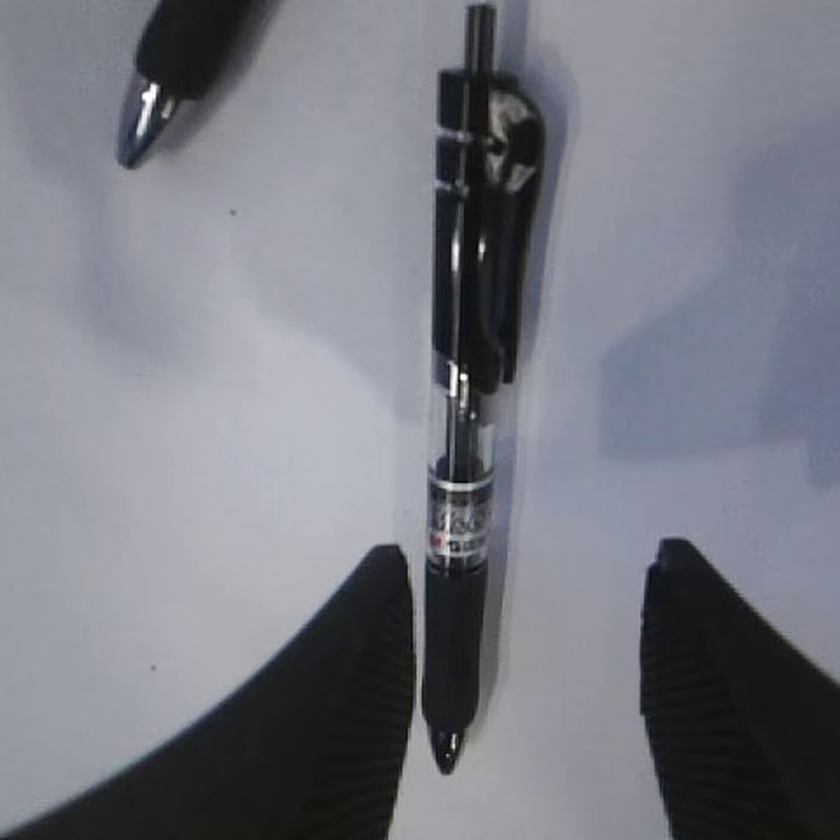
### How much should the hand move in the plane perpendicular to the gripper's axis to point right at the pen seen at 182,53?
Left: 4.8 centimetres; up: 6.6 centimetres.

### After going 2 centimetres forward, am I still short of the pen seen at 182,53? Answer yes or no.
Yes.

